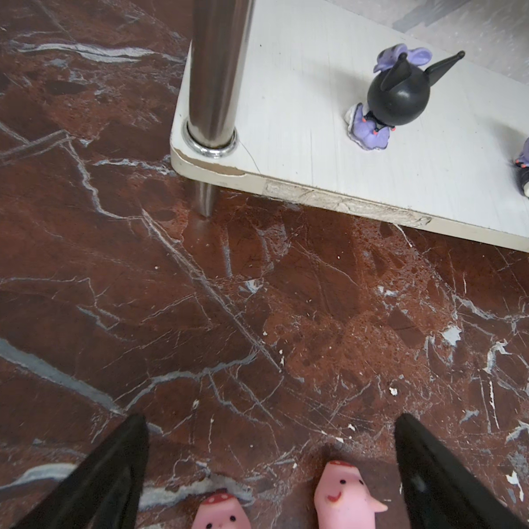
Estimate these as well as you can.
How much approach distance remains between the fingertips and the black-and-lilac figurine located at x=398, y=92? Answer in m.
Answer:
0.129 m
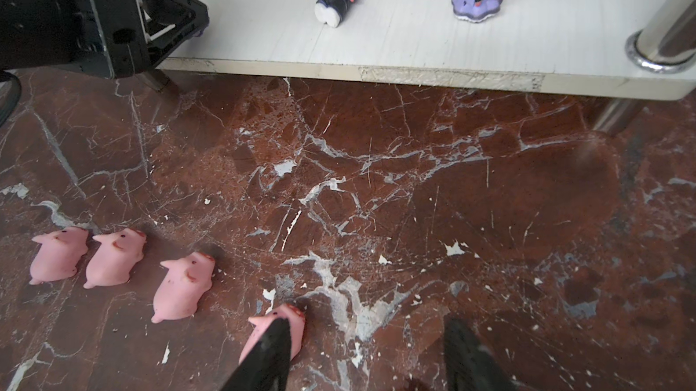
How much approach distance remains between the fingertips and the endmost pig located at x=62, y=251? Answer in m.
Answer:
0.137 m
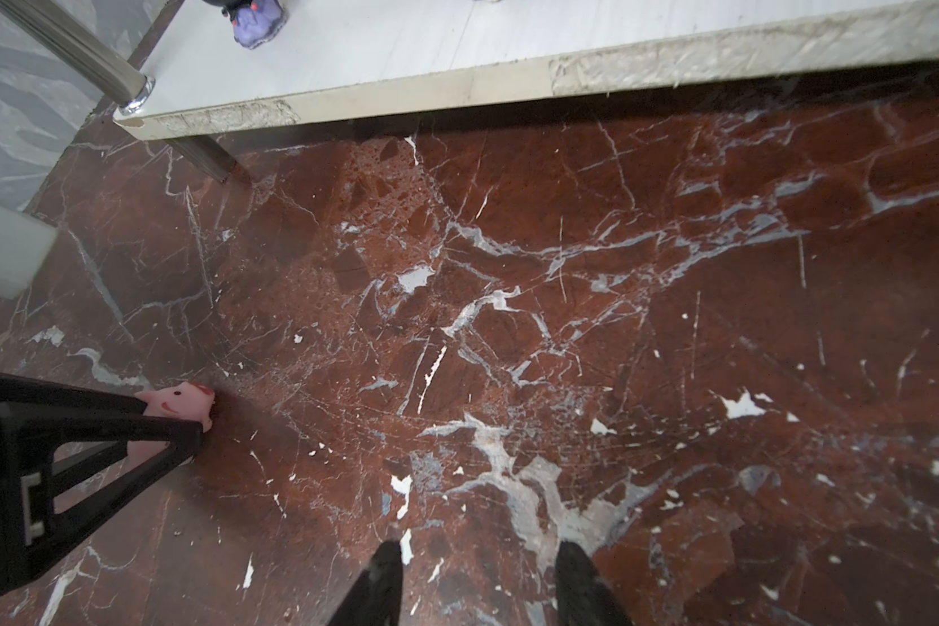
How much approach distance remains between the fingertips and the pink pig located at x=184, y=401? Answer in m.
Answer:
0.111 m
